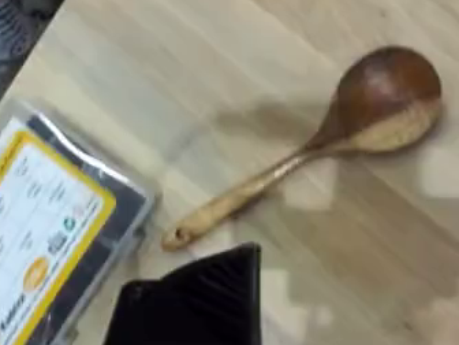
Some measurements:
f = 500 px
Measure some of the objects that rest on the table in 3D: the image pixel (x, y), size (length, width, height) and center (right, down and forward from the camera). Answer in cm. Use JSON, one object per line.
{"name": "wooden spoon", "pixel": [390, 99], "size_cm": [23.9, 7.0, 1.7], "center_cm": [4.5, -1.4, 38.6]}

